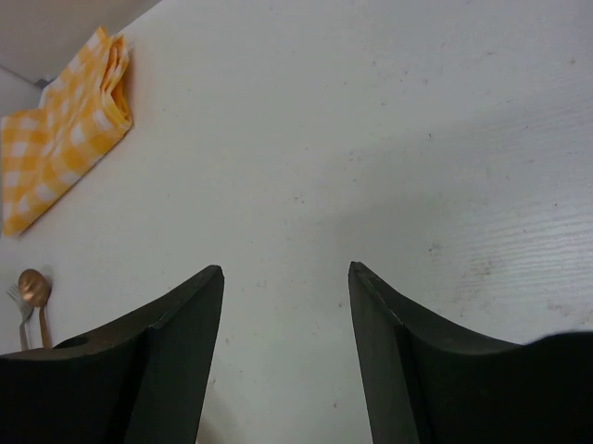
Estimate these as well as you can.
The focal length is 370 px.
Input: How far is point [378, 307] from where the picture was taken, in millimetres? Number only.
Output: 96
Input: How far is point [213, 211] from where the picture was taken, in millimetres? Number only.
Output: 344
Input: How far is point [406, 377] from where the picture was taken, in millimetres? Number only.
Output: 71
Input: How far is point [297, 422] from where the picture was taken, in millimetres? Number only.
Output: 243
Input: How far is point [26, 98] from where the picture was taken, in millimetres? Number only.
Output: 761
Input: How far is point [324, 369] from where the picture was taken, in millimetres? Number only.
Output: 243
